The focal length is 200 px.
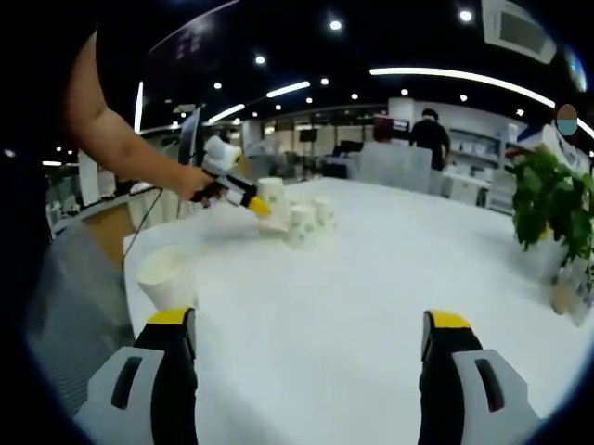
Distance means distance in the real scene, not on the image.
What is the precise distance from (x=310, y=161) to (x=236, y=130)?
95.24 inches

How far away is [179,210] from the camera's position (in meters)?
0.657

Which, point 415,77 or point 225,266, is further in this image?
point 415,77

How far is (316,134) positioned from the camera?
4488 mm

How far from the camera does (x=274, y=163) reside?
217.52 inches

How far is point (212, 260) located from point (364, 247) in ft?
1.043

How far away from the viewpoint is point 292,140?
5327 mm

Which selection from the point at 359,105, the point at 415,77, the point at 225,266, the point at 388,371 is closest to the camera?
the point at 388,371

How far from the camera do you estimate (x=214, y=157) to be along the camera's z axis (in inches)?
13.65

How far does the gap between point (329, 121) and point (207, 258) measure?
5701mm

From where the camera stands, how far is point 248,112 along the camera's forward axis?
4.908 metres

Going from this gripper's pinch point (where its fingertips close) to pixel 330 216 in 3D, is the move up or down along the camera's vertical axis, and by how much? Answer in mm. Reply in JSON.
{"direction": "up", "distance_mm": 75}

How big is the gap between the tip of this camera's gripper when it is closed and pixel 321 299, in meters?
0.149

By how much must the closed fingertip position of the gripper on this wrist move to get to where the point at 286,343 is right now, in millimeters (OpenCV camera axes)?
(-34, 80, 69)

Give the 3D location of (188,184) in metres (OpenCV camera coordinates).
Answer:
(-0.244, -0.086, 0.352)

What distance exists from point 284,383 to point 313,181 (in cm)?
111.9

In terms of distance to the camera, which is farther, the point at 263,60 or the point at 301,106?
the point at 301,106

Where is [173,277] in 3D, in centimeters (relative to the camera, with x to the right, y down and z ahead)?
(-13.5, 5.3, 16.2)

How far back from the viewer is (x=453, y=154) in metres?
3.504

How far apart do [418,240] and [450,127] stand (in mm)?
4944

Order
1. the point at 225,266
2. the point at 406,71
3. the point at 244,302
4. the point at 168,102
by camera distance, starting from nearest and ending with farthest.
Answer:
the point at 244,302
the point at 225,266
the point at 406,71
the point at 168,102

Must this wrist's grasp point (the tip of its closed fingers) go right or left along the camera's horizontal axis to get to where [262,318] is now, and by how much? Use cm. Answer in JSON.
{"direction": "left", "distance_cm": 6.9}

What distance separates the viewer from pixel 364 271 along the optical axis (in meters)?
0.329

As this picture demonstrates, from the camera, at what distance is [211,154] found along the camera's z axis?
342 millimetres

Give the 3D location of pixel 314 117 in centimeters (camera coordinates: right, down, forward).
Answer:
(22.7, -313.2, 509.2)

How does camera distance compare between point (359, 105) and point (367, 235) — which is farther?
point (359, 105)

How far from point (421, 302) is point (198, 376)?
12.14 inches
